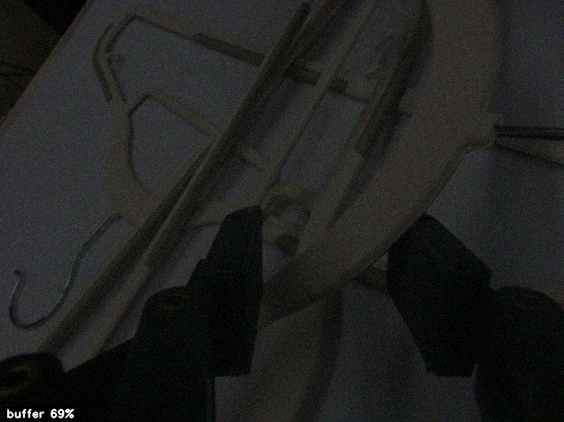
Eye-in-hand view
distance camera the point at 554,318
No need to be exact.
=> 6 centimetres
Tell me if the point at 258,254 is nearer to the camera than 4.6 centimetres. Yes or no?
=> no
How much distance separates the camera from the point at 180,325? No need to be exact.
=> 6 centimetres
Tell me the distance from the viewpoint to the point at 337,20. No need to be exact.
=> 21 centimetres
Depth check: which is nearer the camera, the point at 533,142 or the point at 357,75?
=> the point at 533,142
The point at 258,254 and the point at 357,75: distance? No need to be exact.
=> 12 centimetres
